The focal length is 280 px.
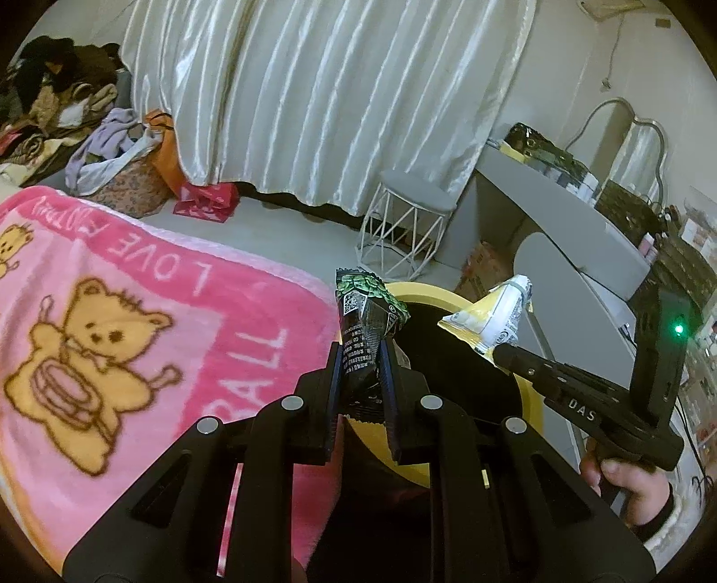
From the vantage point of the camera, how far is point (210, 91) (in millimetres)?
905

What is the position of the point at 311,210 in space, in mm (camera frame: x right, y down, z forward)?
(-262, -414, 1477)

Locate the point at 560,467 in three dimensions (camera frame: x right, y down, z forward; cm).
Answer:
(5.0, 4.5, 4.3)

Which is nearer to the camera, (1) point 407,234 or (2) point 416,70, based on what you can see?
(2) point 416,70

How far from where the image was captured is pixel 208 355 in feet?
0.73

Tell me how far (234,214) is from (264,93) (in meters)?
0.64

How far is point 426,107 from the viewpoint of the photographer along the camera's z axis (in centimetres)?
107.2

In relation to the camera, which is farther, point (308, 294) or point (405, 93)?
point (405, 93)

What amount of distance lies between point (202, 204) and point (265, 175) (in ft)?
1.21

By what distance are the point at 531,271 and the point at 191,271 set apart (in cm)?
79.6

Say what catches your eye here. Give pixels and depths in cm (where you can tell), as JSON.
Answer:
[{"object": "grey desk", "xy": [560, 215], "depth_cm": 58.4}, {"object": "pink bear blanket", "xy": [135, 341], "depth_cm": 19.5}, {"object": "curtain", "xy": [314, 90], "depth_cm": 101.2}, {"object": "white wire stool", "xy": [406, 224]}, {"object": "yellow-rimmed bin", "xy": [531, 397]}]

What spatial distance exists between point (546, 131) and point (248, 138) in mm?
1567

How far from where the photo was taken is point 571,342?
1.533 ft

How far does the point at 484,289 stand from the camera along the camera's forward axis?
3.539 ft

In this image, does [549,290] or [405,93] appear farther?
[405,93]

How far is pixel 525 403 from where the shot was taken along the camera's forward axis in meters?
0.28

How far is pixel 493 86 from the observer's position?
3.027 ft

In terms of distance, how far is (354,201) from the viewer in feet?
4.47
